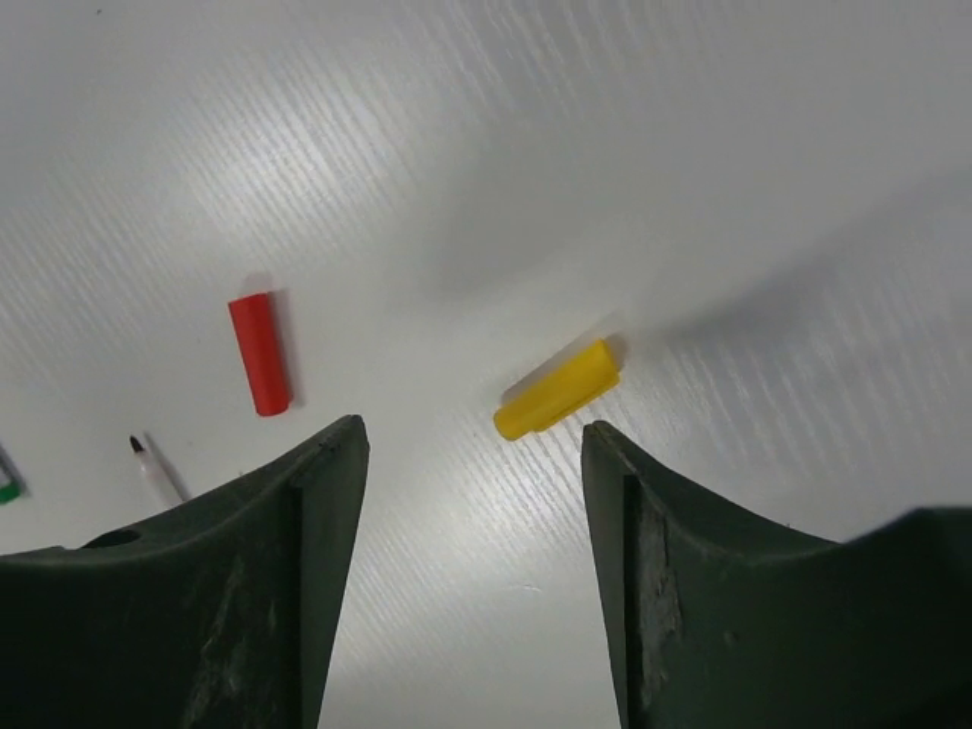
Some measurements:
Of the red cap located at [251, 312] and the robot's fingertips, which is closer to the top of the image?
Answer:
The red cap located at [251, 312].
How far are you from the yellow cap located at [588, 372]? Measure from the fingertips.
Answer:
1.4 in.
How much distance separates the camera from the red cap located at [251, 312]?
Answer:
7.5 in.
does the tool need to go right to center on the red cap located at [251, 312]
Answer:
No.
